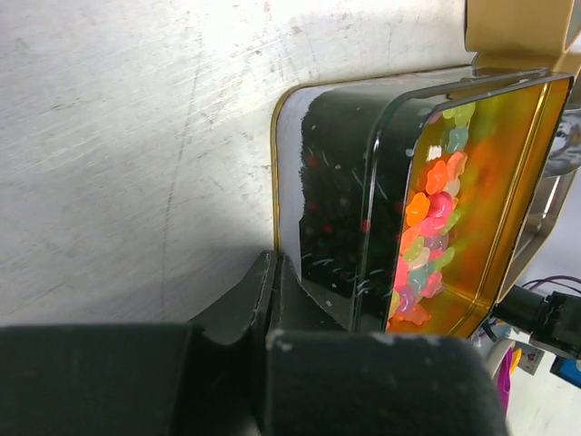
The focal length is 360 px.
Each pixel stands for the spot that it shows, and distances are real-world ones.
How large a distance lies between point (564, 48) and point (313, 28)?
0.473 feet

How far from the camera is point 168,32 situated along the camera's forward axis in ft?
0.304

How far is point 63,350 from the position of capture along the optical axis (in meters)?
0.032

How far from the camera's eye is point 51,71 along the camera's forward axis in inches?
3.09

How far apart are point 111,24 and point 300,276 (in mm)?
103

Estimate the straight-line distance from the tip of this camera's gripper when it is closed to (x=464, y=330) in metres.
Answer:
0.180

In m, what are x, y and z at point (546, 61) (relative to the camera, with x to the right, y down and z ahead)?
(0.138, -0.086, 0.189)

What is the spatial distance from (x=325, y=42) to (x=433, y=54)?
9.0cm

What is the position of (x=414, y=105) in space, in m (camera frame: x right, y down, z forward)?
(0.036, -0.033, 0.102)

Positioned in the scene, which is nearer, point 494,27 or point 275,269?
point 275,269

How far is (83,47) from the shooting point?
81mm

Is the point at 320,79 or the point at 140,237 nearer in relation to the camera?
the point at 140,237

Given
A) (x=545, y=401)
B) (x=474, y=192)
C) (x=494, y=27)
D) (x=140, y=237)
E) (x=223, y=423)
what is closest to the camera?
(x=223, y=423)

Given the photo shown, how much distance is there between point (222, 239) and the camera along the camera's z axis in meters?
0.131

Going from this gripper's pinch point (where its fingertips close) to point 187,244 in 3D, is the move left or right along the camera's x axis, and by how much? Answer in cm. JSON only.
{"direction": "left", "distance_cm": 2.9}

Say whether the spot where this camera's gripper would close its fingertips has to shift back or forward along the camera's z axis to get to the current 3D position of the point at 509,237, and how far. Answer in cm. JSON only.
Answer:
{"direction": "forward", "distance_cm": 9.4}

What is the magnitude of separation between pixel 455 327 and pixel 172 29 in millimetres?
255

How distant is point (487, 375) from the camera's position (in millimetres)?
32

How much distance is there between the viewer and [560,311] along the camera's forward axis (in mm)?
494

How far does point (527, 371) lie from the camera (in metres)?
0.900

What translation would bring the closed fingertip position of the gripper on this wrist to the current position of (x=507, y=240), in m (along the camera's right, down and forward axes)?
(0.157, -0.005, 0.096)

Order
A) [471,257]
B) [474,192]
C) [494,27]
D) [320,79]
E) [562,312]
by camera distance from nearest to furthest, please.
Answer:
[320,79]
[494,27]
[474,192]
[471,257]
[562,312]

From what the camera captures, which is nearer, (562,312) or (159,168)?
(159,168)

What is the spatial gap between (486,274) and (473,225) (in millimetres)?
42

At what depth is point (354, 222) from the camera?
11.4 cm

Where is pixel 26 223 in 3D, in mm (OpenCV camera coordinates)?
(-63, 0, 85)

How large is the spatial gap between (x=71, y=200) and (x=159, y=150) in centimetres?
2.7
